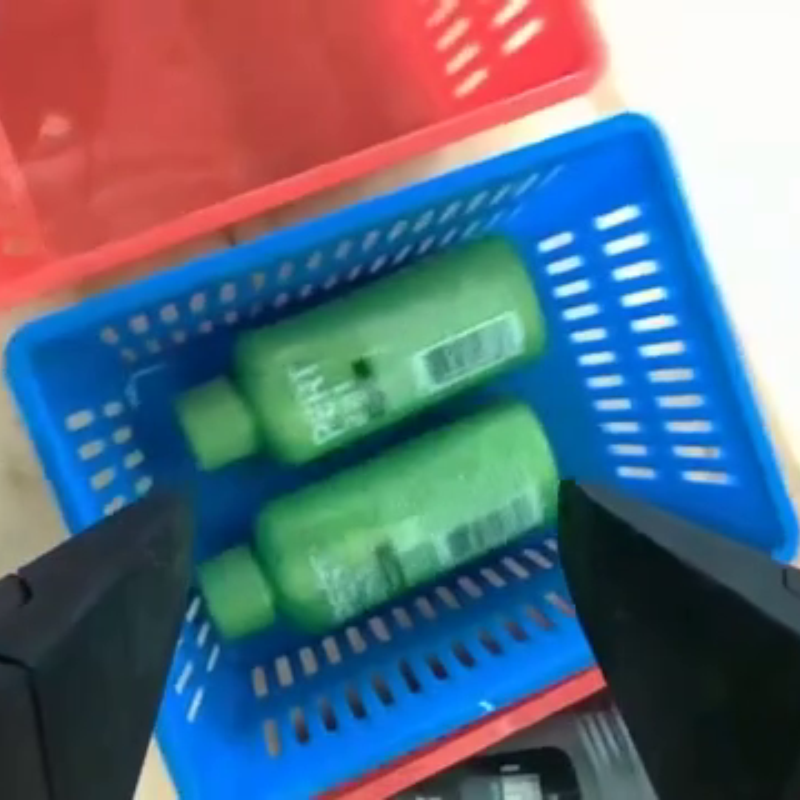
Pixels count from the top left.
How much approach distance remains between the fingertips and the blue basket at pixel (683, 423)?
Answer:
~8 cm
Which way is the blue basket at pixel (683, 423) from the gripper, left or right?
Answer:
right
